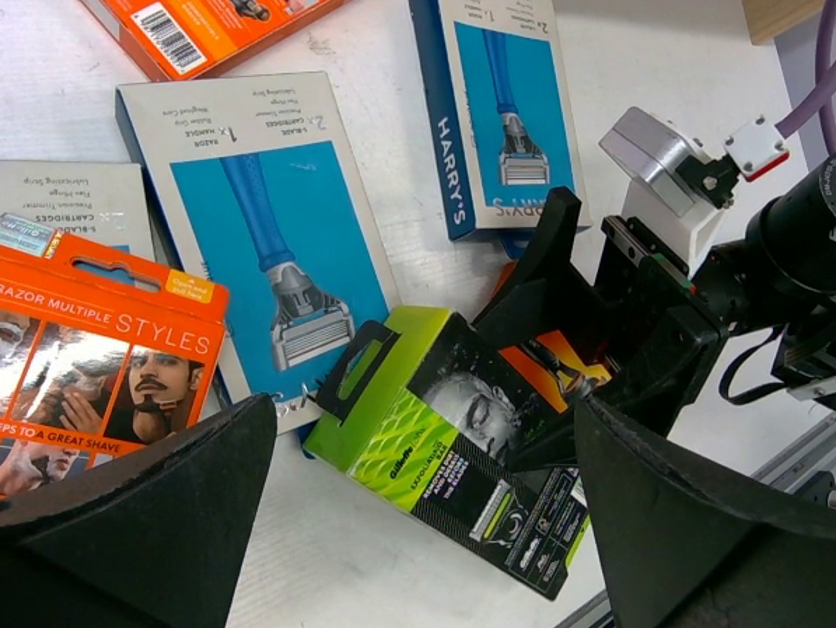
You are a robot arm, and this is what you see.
Question: Which side edge, right or left, would the orange pack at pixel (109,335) leave the frame through if it took the shortest horizontal path out?
Answer: left

Question: Where should a robot be, left or right of the orange pack, to push it away from the side edge of the picture it's nearest?
Answer: left

Question: Suppose the right side of the image were blacked out. Would the box at pixel (247,160) be hidden?
Answer: no

